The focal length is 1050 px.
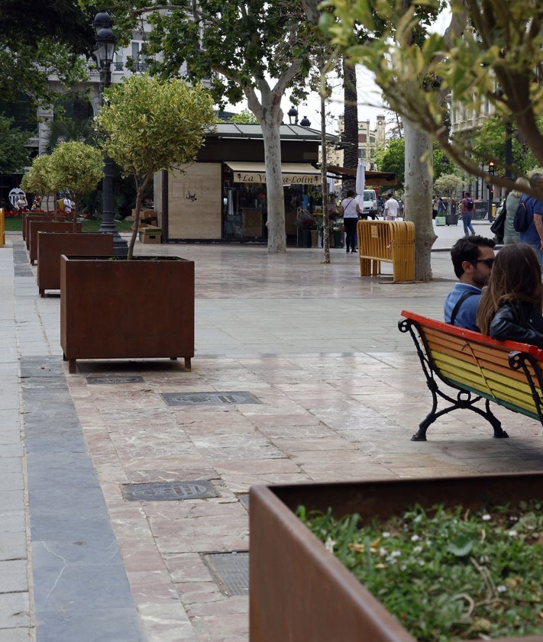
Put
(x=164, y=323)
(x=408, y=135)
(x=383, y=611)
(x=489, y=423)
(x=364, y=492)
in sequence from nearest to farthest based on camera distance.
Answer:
(x=383, y=611) < (x=364, y=492) < (x=489, y=423) < (x=164, y=323) < (x=408, y=135)

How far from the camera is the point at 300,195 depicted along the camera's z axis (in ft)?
125

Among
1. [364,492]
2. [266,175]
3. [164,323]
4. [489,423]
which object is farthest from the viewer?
[266,175]

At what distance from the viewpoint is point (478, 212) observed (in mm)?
74875

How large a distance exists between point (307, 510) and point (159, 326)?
21.0 ft

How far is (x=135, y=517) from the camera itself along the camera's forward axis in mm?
4641

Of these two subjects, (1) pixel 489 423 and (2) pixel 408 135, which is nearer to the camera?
(1) pixel 489 423

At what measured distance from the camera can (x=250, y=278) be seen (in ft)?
65.3

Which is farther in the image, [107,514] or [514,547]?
[107,514]

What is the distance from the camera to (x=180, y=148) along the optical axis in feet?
33.0

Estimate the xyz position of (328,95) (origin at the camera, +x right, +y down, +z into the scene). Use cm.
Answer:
(13, -52, 241)

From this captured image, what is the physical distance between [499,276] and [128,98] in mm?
5506

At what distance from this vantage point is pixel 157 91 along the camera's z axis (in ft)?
32.5

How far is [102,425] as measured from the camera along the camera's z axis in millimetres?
6590

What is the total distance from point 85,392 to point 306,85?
80.0 feet

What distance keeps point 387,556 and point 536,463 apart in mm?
3699

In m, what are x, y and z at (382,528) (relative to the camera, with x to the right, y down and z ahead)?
(0.26, 0.48, 2.42)

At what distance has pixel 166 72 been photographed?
76.8ft

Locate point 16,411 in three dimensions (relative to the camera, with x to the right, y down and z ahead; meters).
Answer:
(-1.70, 0.61, 7.00)

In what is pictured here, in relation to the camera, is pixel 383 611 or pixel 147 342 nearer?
pixel 383 611

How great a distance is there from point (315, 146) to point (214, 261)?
14.1 metres

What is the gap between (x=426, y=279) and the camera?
19.2 m

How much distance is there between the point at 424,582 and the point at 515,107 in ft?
3.19
